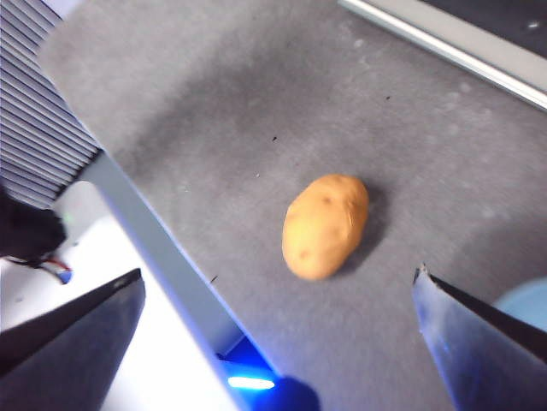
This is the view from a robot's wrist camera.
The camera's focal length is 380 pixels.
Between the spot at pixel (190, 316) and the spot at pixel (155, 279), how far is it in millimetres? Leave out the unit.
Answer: 61
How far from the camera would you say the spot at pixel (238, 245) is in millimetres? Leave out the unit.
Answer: 382
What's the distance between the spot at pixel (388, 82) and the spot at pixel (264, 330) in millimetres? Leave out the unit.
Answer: 267
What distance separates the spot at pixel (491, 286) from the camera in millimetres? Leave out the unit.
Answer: 292
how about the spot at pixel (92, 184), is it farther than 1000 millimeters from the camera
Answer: Nope
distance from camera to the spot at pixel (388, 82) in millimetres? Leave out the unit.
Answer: 385
